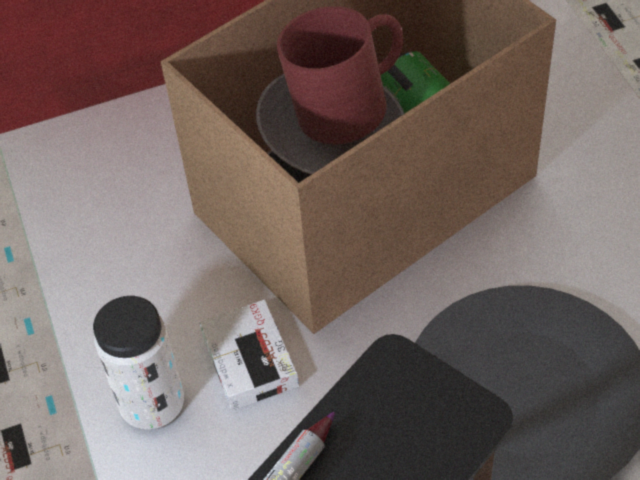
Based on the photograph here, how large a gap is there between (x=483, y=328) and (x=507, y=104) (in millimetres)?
213

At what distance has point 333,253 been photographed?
1.128m

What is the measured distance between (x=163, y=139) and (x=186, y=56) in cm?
24.1

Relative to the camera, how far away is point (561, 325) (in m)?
1.179

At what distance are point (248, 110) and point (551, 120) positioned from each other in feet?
1.113

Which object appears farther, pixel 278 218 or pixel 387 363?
pixel 278 218

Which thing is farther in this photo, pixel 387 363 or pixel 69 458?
pixel 69 458

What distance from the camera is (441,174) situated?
116.8 centimetres

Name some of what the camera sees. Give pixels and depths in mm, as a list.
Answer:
- plate (547, 379): 1150 mm
- mug (343, 87): 1105 mm

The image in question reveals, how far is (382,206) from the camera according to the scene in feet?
3.717

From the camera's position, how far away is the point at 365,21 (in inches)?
43.99

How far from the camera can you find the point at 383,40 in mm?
1321

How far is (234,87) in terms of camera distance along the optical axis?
120.8 cm

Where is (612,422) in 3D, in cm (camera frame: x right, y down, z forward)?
(26.2, 16.3, 111.3)

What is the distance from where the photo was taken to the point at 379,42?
1319 mm

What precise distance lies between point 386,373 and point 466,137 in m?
0.330

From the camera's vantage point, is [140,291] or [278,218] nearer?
[278,218]

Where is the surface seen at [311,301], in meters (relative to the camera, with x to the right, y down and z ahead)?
(-0.008, 0.057, 1.156)
